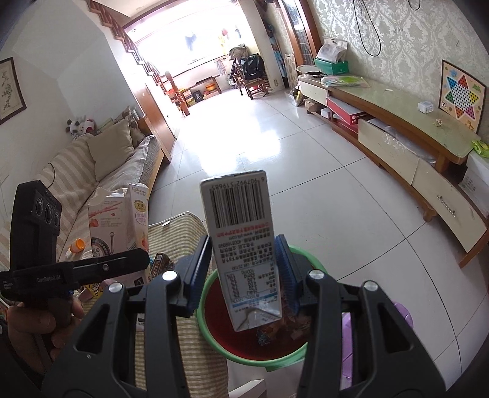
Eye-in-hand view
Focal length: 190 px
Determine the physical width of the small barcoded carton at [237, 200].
My estimate is 1.4 inches.
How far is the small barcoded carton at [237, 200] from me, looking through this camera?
Approximately 4.2 inches.
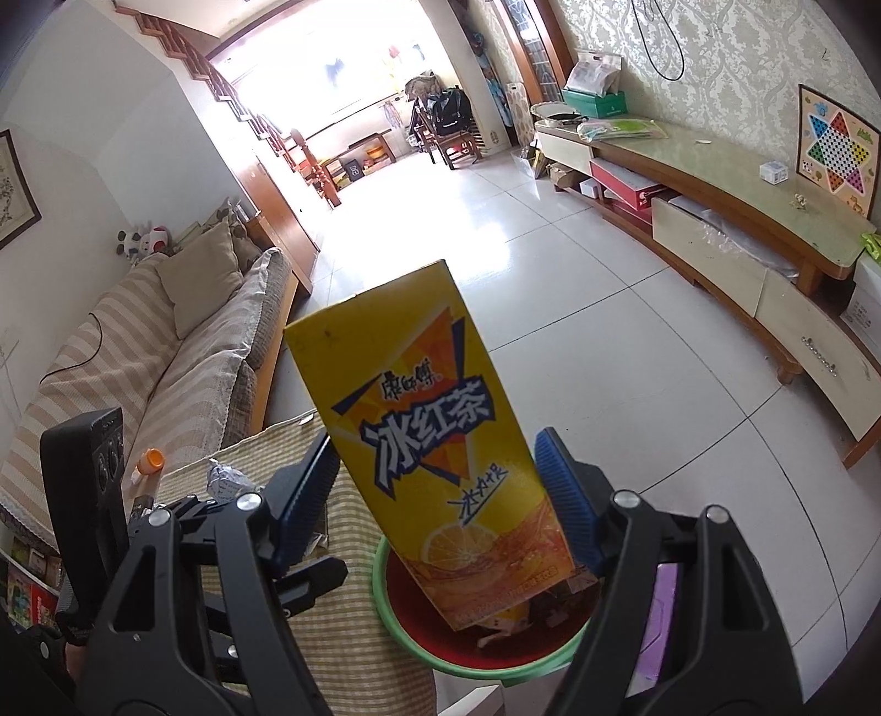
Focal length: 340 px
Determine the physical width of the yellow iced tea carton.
My estimate is 2.1 inches.
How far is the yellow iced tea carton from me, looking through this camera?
Approximately 3.8 inches.
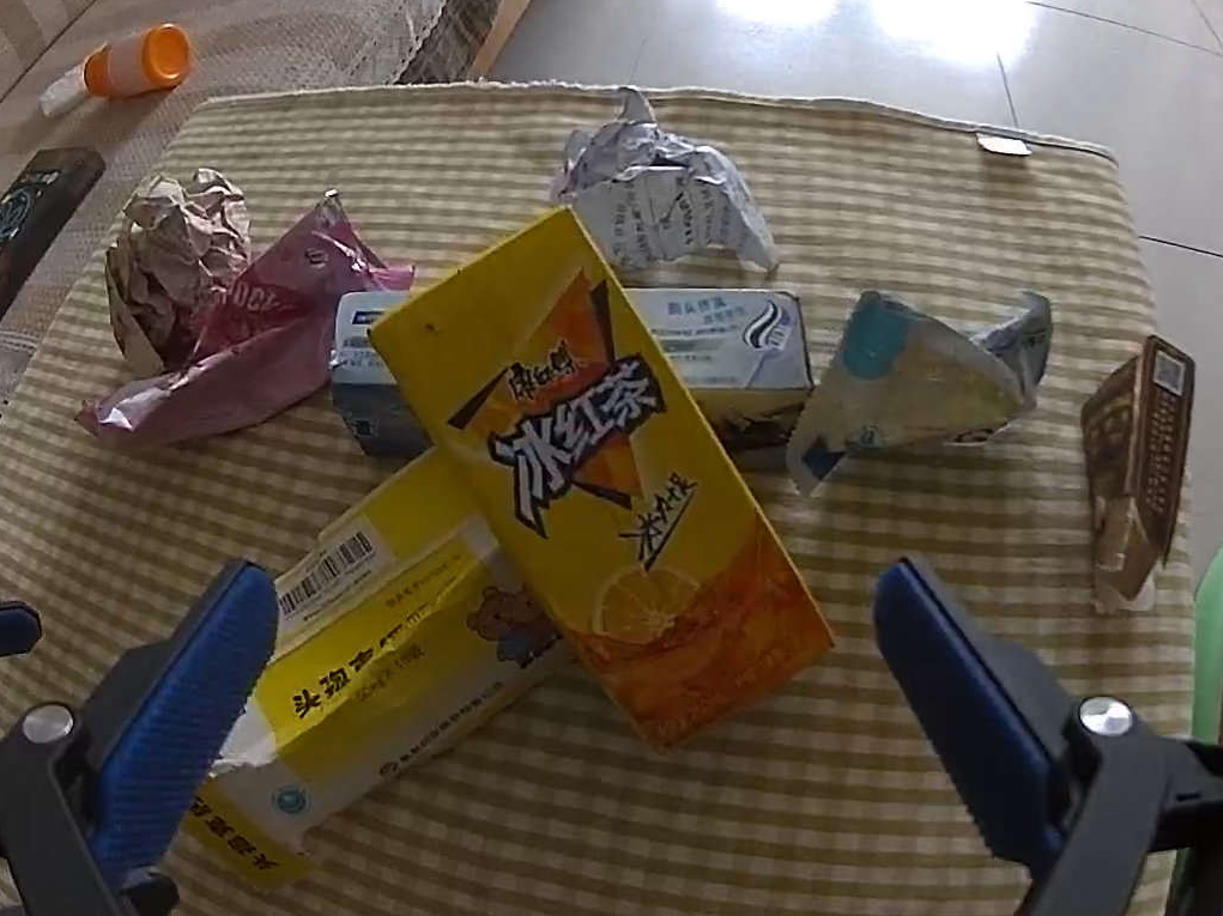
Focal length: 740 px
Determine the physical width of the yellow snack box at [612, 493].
My estimate is 2.2 inches.
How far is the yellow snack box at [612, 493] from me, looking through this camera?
Approximately 6.6 inches.
